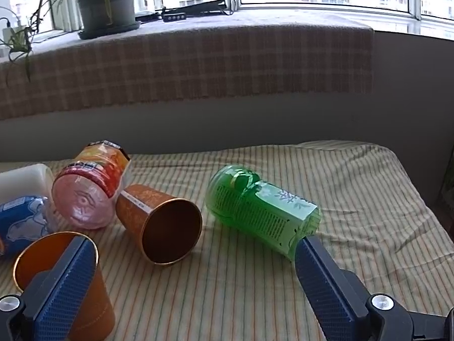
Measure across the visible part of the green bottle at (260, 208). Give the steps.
Physical size ~ 5.6 cm
Endpoints: (246, 234), (274, 185)
Apparent size = sqrt((274 - 246)**2 + (234 - 185)**2) = 56 px
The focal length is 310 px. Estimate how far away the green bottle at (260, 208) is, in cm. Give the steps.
Distance from the camera = focal length * physical size / apparent size = 310 * 5.6 / 56 = 31.0 cm
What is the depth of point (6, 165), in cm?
54.6
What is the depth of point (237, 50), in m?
0.53
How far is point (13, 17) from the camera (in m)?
0.73
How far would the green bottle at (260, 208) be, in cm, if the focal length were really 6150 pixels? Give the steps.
Distance from the camera = focal length * physical size / apparent size = 6150 * 5.6 / 56 = 615.0 cm
